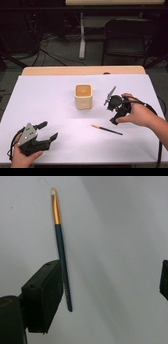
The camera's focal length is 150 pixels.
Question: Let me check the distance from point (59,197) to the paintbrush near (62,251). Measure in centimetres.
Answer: 7

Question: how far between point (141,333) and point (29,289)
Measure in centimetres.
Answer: 19

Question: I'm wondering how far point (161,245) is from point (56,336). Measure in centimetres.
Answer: 18

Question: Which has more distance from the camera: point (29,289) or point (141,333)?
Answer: point (141,333)

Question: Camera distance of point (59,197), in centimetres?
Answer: 19

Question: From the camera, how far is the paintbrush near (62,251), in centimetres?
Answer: 19

